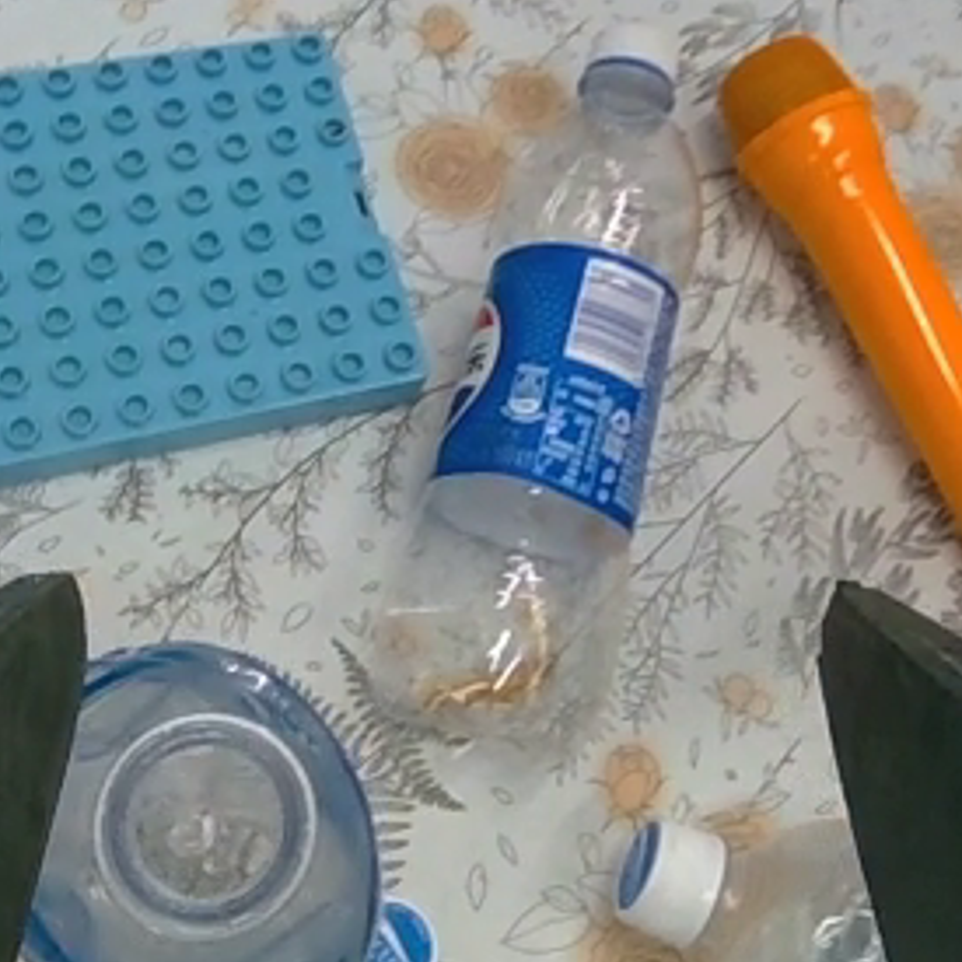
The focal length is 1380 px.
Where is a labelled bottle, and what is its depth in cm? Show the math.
Pixel: (498, 631)
Opposite edges: (472, 356), (655, 414)
Span in the image = √((655 - 472)² + (414 - 356)²) = 192 px
Real span ≈ 5.5 cm
Depth = focal length · real span / span in the image = 1380 · 5.5 / 192 = 39.5 cm
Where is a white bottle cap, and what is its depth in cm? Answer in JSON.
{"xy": [638, 43], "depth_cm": 43.9}
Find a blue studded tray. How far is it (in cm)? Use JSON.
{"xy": [15, 278], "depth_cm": 40.2}
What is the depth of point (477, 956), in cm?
37.9
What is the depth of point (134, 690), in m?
0.192
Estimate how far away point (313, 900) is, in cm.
20.1
